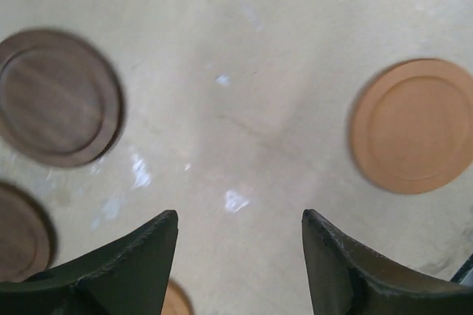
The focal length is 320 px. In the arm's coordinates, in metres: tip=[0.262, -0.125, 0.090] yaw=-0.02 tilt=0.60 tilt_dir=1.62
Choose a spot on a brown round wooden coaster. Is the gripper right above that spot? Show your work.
Brown round wooden coaster: pixel (21, 236)
Where the gripper would land: (249, 174)
Error right in the picture ≈ -0.167 m
Error up in the picture ≈ -0.046 m
Picture right, in the arm's axes = (cos(yaw), sin(yaw)) = (cos(-0.02), sin(-0.02)) = (1.000, -0.020)
Picture up, in the arm's axes = (-sin(yaw), cos(yaw)) = (0.020, 1.000)
Move = error right * picture right + error up * picture up = -0.167 * (1.000, -0.020) + (-0.046) * (0.020, 1.000) = (-0.168, -0.043) m
Goal = tip + move = (0.262, -0.125) + (-0.168, -0.043) = (0.094, -0.168) m
Distance to move = sqrt((-0.168)^2 + (-0.043)^2) = 0.173 m
Lined up (within 0.02 m)? 0.173 >= 0.02, so no
